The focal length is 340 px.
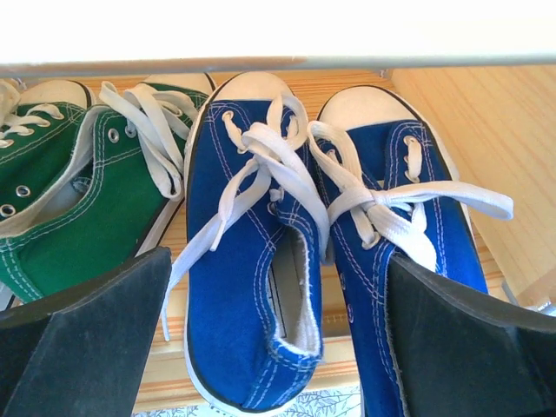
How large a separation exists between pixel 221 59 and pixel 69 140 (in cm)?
22.2

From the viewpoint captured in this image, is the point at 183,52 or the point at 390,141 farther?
the point at 390,141

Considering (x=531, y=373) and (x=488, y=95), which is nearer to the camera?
(x=531, y=373)

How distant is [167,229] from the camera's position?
0.752 ft

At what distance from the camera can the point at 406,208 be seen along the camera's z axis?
0.16m

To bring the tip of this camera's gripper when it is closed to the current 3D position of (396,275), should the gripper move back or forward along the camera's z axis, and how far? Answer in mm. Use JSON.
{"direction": "back", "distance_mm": 24}

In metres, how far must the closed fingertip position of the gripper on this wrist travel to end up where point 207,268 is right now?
0.03

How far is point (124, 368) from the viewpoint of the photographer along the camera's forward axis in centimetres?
10.6

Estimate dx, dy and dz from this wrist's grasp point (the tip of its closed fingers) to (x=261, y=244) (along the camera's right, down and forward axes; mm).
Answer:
(-5, -4, 7)

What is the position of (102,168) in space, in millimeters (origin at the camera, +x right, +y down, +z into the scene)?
(-107, -27, 202)

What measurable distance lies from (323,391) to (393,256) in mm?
236

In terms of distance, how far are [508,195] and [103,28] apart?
234mm

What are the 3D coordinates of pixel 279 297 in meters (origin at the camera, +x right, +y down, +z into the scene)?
(0.000, 0.037, 0.147)

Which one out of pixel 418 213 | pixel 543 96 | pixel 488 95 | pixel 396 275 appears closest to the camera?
pixel 396 275

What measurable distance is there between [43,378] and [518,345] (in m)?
0.09

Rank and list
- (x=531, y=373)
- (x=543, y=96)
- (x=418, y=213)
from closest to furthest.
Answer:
1. (x=531, y=373)
2. (x=418, y=213)
3. (x=543, y=96)

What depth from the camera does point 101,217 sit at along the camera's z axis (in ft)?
0.59

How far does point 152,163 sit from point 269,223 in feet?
0.34

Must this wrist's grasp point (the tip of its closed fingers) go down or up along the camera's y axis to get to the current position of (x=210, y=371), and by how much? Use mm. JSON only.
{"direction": "down", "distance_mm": 47}

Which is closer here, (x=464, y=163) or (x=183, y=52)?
(x=183, y=52)

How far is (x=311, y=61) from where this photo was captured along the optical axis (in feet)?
0.24

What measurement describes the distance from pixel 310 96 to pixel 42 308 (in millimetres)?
297

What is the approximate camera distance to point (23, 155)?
20.8cm

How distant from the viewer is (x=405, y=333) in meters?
0.12

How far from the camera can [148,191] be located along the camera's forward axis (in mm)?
210

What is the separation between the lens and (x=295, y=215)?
15.4cm

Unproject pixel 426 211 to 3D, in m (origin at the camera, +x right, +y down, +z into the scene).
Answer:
(0.069, -0.001, 0.160)
